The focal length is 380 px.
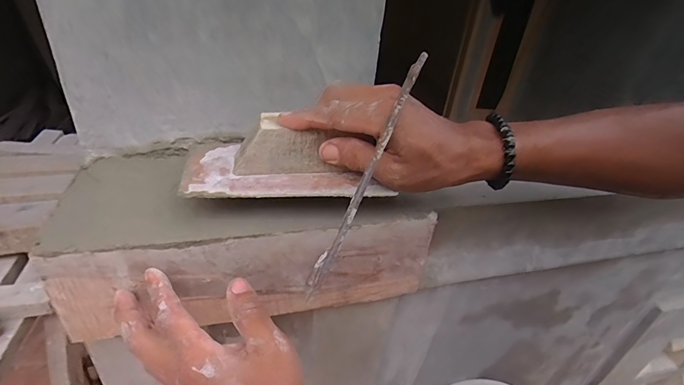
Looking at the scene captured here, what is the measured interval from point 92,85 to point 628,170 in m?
0.421

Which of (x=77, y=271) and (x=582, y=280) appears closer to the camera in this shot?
(x=77, y=271)

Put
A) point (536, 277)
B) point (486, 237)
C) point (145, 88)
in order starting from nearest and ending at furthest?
point (145, 88) < point (486, 237) < point (536, 277)

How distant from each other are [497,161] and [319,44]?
6.73 inches

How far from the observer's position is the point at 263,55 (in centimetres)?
31.1

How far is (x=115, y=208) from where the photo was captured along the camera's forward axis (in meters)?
0.291

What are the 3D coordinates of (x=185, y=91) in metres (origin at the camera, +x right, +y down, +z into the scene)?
(-0.132, -0.085, 0.317)

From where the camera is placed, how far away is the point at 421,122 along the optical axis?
266 mm

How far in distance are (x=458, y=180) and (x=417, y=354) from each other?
1.076 ft

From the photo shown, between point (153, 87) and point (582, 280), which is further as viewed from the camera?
point (582, 280)

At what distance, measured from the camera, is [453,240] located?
1.230ft

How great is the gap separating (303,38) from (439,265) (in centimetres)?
25.3

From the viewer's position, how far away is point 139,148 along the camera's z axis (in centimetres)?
33.4

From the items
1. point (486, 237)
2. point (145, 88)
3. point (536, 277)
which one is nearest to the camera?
point (145, 88)

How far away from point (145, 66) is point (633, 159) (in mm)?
381

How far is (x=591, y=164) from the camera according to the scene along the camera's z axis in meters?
0.287

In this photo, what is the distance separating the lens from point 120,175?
1.047ft

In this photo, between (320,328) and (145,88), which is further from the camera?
(320,328)

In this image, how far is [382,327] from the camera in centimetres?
43.3

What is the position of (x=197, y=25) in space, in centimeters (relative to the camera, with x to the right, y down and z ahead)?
(-11.2, -12.9, 29.0)

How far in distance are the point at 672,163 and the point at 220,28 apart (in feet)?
1.161

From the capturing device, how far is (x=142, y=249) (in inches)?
10.76

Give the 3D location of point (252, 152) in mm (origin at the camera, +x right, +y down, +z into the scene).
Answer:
(-68, -30, 284)
